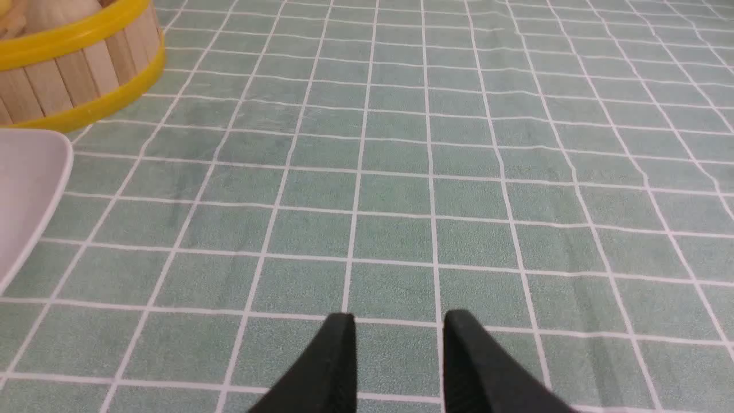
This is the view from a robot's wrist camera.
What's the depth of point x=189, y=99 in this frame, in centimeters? 40.8 cm
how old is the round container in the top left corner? Can't tell its age from the photo.
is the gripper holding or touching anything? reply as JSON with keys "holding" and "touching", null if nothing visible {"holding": null, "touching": null}
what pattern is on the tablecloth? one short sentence It has a grid of thin pale lines on a muted green background.
